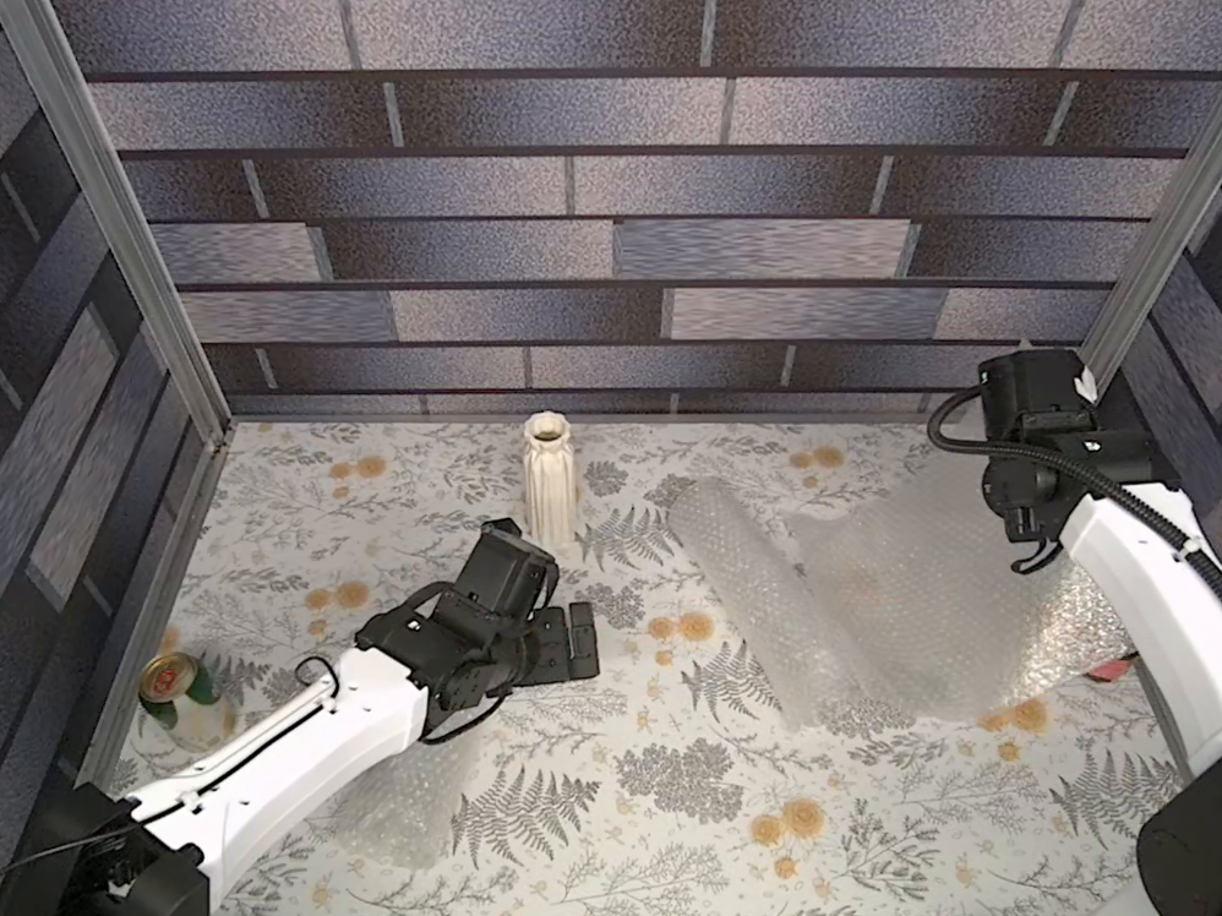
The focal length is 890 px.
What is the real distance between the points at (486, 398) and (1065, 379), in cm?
78.9
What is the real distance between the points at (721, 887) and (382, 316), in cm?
78.3
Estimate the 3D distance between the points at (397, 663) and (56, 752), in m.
0.568
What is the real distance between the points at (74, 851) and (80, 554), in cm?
62.0
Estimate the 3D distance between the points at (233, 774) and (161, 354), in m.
0.829
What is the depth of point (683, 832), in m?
0.879
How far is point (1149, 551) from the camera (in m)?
0.531
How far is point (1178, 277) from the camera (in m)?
1.044
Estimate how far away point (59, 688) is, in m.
0.924
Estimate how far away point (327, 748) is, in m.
0.512
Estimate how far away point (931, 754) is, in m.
0.926
